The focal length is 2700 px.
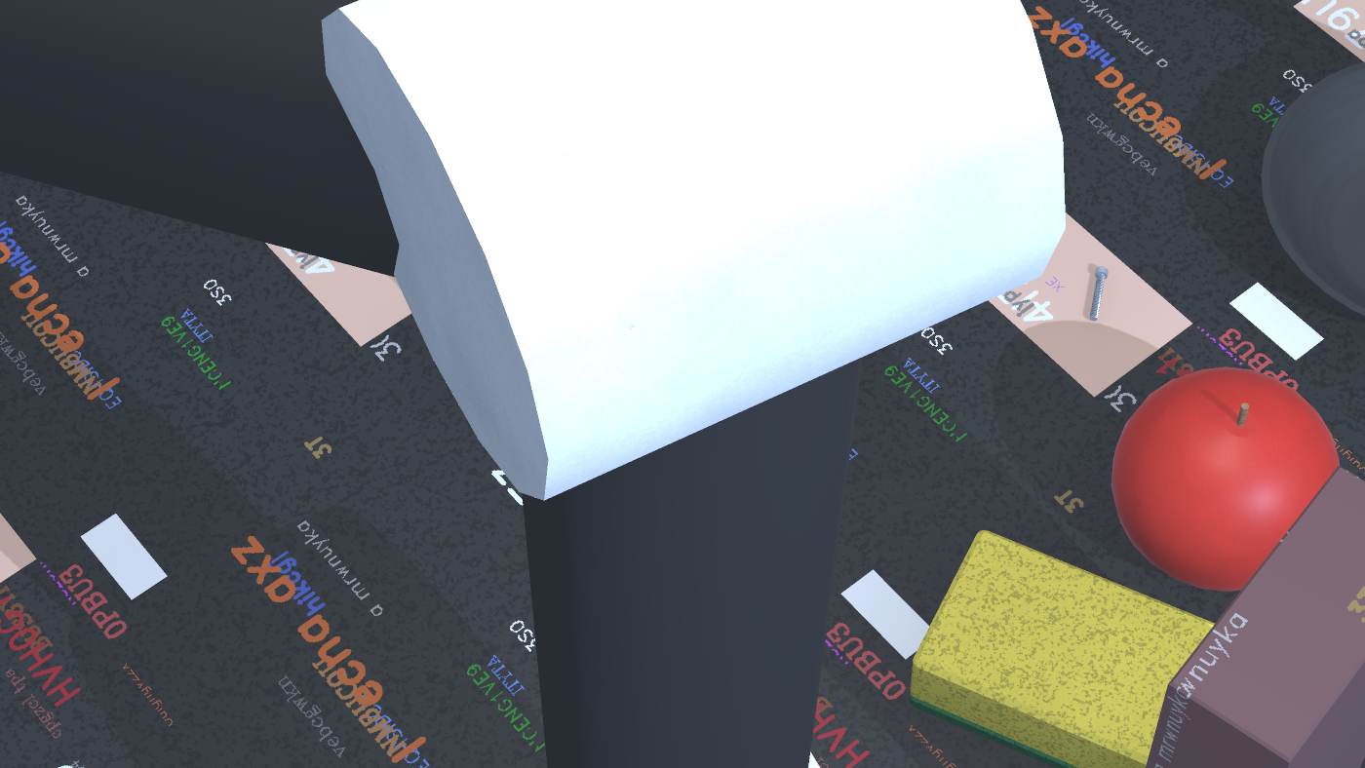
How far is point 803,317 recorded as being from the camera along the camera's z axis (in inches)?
15.59

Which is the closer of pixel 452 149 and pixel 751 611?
pixel 452 149

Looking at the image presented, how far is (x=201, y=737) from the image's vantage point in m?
0.905

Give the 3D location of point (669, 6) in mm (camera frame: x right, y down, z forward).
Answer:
(-2, -54, 384)

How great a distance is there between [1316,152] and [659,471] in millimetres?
620

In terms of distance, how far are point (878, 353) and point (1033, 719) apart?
170 mm

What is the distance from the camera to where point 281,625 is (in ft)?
3.044

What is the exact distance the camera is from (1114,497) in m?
0.910

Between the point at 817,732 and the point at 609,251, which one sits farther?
the point at 817,732

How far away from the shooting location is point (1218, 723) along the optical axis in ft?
2.302

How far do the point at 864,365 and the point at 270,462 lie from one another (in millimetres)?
217

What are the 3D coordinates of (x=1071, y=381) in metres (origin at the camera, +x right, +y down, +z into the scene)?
(0.140, -0.001, 0.975)

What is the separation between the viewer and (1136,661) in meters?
0.877

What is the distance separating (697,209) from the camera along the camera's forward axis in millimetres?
380

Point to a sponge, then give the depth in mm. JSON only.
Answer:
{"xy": [1051, 658], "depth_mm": 878}

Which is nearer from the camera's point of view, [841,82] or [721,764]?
[841,82]

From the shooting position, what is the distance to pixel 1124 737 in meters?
0.862

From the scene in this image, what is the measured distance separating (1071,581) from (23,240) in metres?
0.417
